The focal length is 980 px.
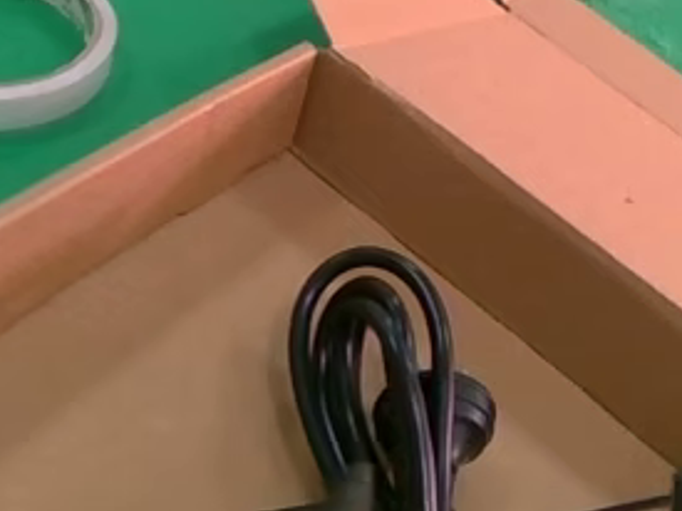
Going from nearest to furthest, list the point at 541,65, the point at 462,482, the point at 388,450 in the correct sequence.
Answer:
1. the point at 388,450
2. the point at 462,482
3. the point at 541,65

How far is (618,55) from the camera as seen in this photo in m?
0.493

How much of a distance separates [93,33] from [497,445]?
8.40 inches

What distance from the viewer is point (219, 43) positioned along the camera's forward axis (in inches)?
16.47

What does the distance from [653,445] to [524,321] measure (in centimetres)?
6.3

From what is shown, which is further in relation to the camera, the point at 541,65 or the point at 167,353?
the point at 541,65

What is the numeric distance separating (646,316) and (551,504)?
6.8 cm

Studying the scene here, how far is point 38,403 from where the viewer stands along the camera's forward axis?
29.5cm

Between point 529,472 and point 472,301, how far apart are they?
6.8 cm

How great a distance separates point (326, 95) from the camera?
0.364m

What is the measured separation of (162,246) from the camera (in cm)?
34.1

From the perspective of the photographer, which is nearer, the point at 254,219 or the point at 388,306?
the point at 388,306

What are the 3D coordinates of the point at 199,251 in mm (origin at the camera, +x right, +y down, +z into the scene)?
(-47, -2, 344)

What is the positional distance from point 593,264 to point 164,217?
0.481ft

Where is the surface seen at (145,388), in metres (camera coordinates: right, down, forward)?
(-0.057, 0.039, 0.308)

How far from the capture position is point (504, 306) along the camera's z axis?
1.171 ft

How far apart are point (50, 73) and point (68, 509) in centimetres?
15.5

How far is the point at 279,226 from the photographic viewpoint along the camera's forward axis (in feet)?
1.186

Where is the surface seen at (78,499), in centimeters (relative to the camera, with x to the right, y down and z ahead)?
(-6.9, 6.4, 28.2)

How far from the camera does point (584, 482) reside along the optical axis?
0.329 metres

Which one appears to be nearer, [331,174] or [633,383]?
[633,383]

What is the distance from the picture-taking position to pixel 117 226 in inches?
12.62

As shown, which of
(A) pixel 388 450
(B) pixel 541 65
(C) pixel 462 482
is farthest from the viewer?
(B) pixel 541 65
